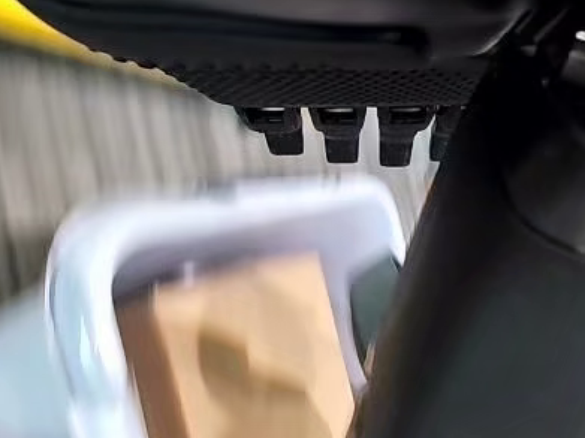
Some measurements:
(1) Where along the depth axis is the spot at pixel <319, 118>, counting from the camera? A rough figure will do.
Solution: 14 cm
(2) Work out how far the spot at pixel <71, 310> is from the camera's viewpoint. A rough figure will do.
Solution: 25 cm
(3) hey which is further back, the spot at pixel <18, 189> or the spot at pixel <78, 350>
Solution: the spot at pixel <18, 189>
